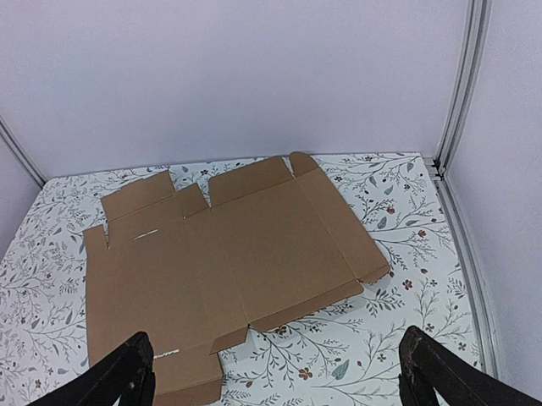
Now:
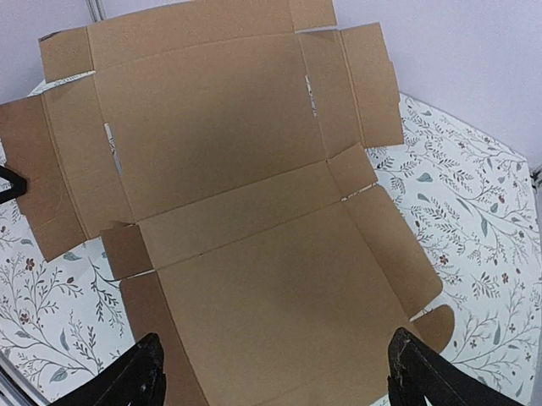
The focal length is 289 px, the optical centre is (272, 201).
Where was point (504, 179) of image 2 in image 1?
[392, 188]
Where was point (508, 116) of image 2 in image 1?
[376, 128]
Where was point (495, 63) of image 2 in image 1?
[334, 92]
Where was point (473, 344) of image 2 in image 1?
[382, 358]
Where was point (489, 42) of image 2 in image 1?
[317, 79]
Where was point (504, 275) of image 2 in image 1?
[405, 282]
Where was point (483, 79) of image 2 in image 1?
[333, 111]
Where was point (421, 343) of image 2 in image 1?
on the gripper
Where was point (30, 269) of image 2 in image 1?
[39, 386]
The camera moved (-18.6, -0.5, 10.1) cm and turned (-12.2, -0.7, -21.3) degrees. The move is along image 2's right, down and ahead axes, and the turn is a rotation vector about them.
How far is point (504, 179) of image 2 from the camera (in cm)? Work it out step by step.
Match in image 1: (392, 188)
Lens distortion: too large to triangulate
Estimated depth ≈ 42.8 cm
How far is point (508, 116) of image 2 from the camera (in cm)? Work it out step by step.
Match in image 1: (376, 128)
Lens distortion: too large to triangulate
Estimated depth ≈ 42.5 cm
